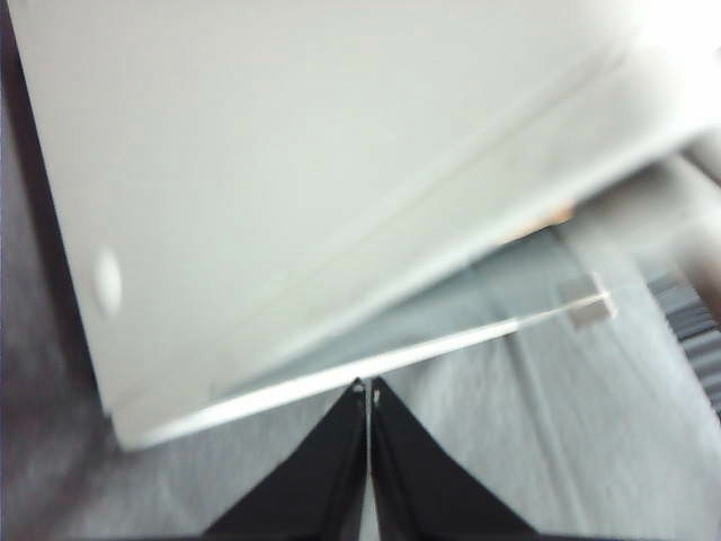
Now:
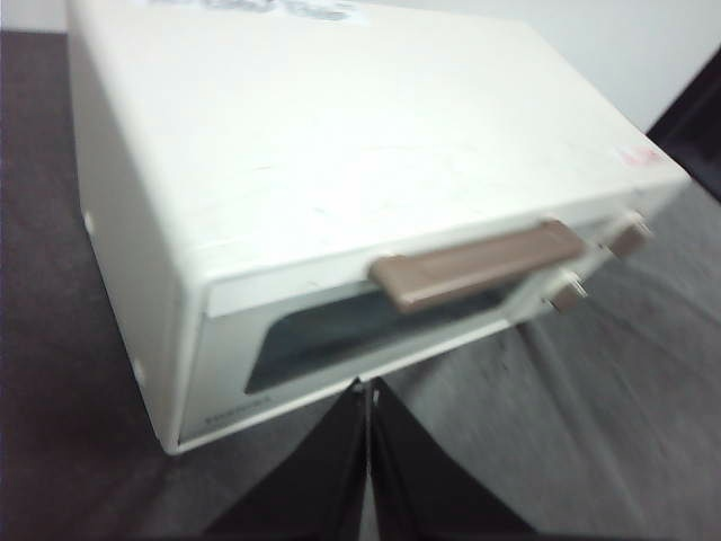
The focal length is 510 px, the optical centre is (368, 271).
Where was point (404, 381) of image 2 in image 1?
[405, 380]
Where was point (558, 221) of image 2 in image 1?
out of view
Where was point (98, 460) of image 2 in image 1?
out of view
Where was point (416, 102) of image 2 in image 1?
out of view
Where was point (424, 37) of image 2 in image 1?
out of view
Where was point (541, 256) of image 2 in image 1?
out of view
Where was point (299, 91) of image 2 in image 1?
out of view
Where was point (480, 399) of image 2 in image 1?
[475, 411]
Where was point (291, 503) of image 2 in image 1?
on the gripper
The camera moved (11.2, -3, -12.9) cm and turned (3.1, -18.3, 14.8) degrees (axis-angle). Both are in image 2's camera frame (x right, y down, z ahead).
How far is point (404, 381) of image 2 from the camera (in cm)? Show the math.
In image 1: (405, 380)
Lens distortion: small
With the camera's turn undone = (405, 380) rotated by (-3.1, 18.3, -14.8) degrees = (613, 383)
Parallax in x = 613 - 404 = 209 px
Pixels from centre = 613 - 368 = 245 px
Depth = (focal length · move right - pixels from centre · move ahead) / parallax = (510 · 11.2 - 245 · (-12.9)) / 209 = (5712 - (-3160.5)) / 209 = 8872.5 / 209 = 42.5 cm
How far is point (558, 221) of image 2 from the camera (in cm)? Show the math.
In image 1: out of view, so can't triangulate
Estimated depth ≈ 30.6 cm
